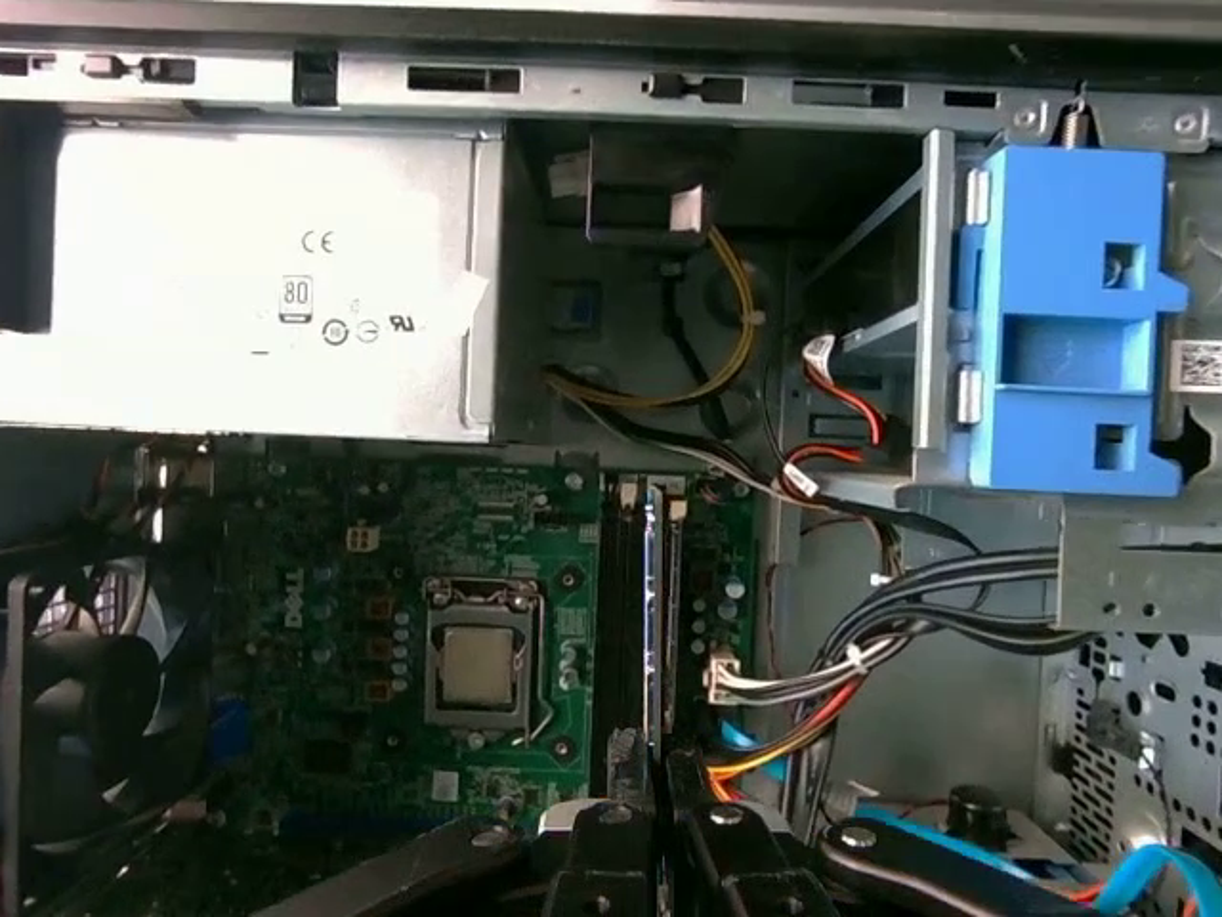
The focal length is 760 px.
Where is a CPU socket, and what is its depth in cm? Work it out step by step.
Pixel: (485, 621)
Opposite edges: (479, 729), (484, 580)
Size in the image = √((484 − 479)² + (729 − 580)²) = 149 px
Real size ≈ 6.5 cm
Depth = focal length × real size ÷ size in the image = 760 × 6.5 ÷ 149 = 33.2 cm
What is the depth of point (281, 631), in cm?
33.5
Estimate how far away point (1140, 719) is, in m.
0.299
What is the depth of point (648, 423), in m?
0.337
